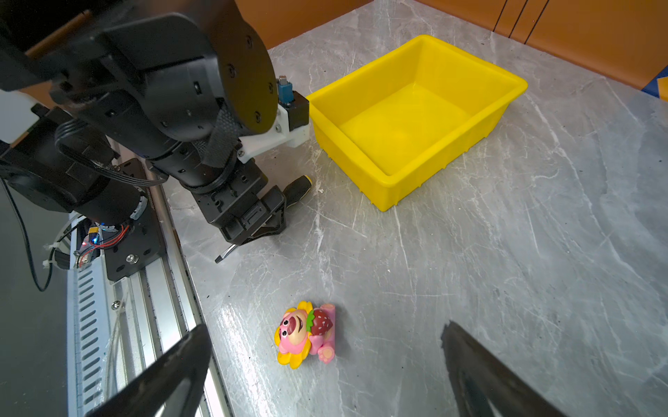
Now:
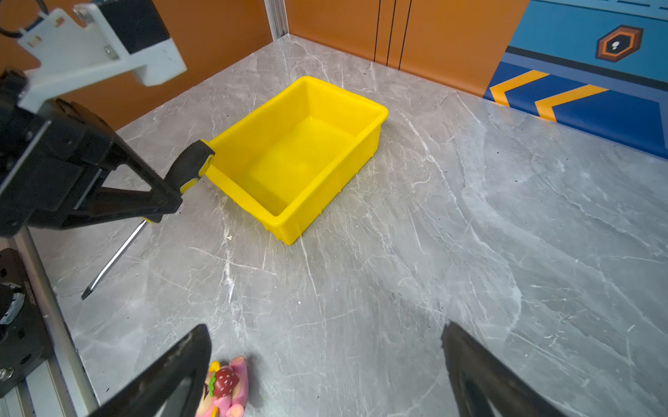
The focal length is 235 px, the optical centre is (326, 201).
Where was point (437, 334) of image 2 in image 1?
[548, 348]
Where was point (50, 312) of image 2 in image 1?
[164, 219]
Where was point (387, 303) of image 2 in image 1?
[489, 298]
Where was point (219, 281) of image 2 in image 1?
[308, 229]
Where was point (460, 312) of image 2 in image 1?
[584, 333]
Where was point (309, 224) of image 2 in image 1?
[406, 195]
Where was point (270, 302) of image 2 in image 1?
[358, 262]
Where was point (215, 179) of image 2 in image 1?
[324, 127]
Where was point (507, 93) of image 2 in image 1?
out of view
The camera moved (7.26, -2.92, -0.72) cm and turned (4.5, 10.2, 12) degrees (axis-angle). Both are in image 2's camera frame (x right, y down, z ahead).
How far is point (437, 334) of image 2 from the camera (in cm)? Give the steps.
Same point in image 1: (548, 348)
Lens distortion: small, but non-square pixels can throw off triangulation
Depth ≈ 25.3 cm
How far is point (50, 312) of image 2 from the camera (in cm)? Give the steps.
Same point in image 1: (164, 219)
Lens distortion: small
Corrected for the turn = (164, 219) rotated by (-4.5, -10.2, -12) degrees = (101, 286)
Parallax in x = 101 − 50 = 51 px
Pixels from centre = 101 − 326 = -225 px
Depth = (focal length × move right − pixels from centre × move ahead) / parallax = (235 × 7.26 − (-225) × (-0.72)) / 51 = (1706.1 − 162) / 51 = 1544.1 / 51 = 30.3 cm
